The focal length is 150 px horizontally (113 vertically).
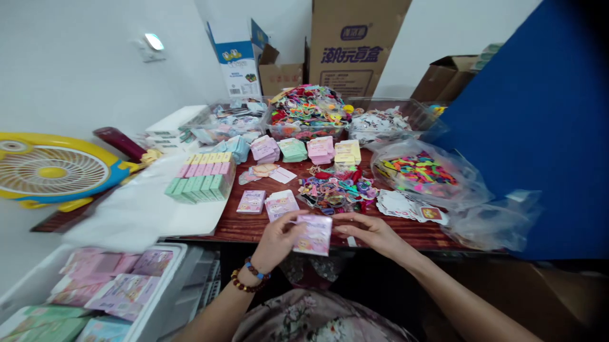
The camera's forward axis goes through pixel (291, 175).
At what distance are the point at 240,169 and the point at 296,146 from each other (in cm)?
24.6

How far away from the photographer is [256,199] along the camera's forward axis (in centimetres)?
43.9

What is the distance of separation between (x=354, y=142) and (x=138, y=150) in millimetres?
847

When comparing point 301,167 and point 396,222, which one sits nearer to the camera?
point 396,222

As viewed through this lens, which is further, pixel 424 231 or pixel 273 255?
pixel 424 231

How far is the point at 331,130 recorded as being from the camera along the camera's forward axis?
23.63 inches

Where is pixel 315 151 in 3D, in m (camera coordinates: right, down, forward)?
(0.085, -0.111, 0.519)

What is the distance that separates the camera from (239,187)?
19.88 inches

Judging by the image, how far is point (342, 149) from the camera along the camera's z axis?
21.58 inches

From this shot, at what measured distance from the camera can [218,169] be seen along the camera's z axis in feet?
1.49

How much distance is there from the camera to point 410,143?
456 millimetres

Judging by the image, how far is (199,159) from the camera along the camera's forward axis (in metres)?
0.49

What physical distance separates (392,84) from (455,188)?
1.47 meters

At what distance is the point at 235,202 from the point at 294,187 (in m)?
0.19

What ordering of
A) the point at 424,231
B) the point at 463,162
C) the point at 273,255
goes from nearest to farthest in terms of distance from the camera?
the point at 273,255 < the point at 424,231 < the point at 463,162

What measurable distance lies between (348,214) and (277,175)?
308 millimetres

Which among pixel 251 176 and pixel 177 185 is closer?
pixel 177 185

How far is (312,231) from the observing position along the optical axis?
0.29 metres

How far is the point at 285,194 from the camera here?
45.8 centimetres

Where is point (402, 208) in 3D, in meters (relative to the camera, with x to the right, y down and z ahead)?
(0.299, 0.119, 0.399)

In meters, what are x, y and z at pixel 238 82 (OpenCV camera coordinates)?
(-0.317, -0.751, 0.910)

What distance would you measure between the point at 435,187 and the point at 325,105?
1.670 feet

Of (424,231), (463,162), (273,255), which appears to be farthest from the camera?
(463,162)
